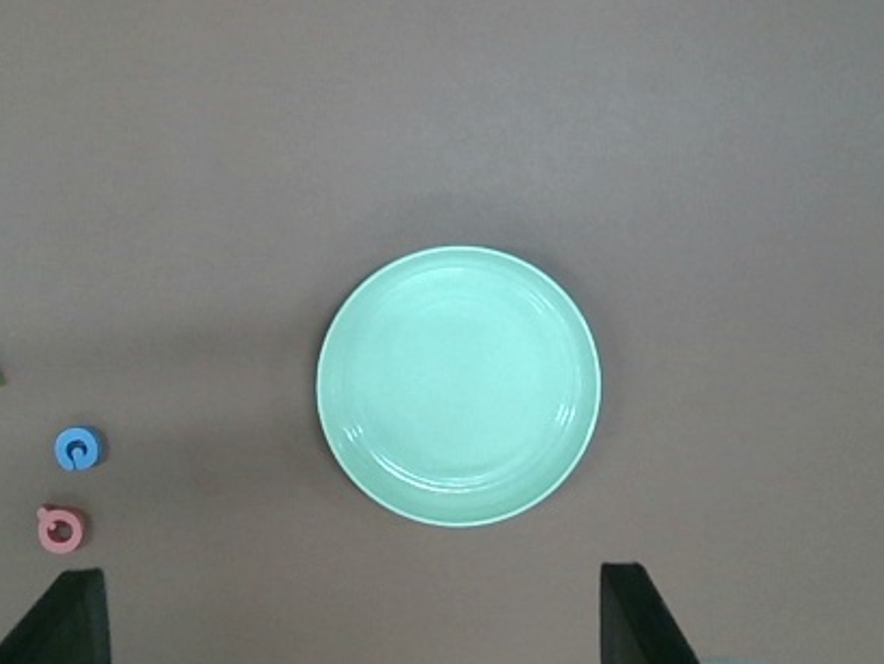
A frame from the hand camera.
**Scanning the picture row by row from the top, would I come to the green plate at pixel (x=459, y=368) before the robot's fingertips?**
yes

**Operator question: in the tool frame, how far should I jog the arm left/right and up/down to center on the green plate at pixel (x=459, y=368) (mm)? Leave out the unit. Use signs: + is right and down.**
(51, 57)

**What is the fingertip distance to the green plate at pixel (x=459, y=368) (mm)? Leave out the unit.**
440

